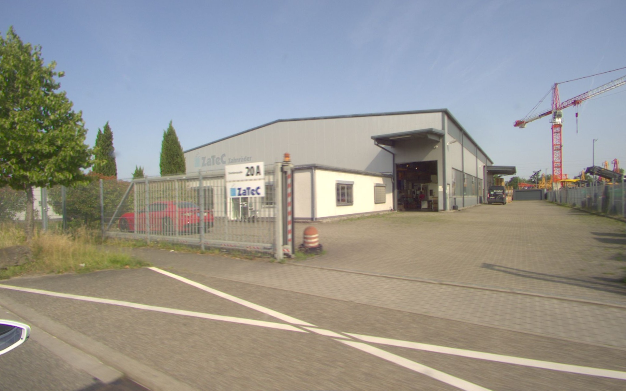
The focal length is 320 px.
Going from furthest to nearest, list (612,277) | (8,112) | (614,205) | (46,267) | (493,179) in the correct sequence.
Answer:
(493,179) > (614,205) > (8,112) > (46,267) > (612,277)

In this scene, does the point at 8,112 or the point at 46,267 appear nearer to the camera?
the point at 46,267

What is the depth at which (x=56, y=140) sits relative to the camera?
7.62m

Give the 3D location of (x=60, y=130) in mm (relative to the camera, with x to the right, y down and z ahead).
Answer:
(-6251, -1697, 7911)

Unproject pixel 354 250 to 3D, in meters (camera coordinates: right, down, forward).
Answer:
(1.09, 1.24, 8.49)

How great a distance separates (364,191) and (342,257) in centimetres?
1515

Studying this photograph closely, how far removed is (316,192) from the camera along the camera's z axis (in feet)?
56.4

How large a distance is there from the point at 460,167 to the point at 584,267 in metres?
26.4

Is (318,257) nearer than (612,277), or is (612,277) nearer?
(612,277)

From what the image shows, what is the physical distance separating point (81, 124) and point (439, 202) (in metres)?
23.3

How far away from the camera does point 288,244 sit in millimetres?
7389

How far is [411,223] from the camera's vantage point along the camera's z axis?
16469mm

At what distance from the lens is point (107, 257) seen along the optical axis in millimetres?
7414

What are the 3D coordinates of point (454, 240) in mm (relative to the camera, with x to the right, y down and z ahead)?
(4526, 1213, 10261)

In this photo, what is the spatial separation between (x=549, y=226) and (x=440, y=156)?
1148cm

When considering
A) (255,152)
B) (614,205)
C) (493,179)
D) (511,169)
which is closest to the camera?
(614,205)

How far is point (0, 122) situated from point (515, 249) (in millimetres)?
12359

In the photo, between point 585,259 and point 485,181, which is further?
point 485,181

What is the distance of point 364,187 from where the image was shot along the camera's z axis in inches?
877

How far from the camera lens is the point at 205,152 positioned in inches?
1594

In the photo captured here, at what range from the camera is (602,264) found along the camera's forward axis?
21.3ft

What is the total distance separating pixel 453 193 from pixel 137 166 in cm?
3821

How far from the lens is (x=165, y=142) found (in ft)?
71.1
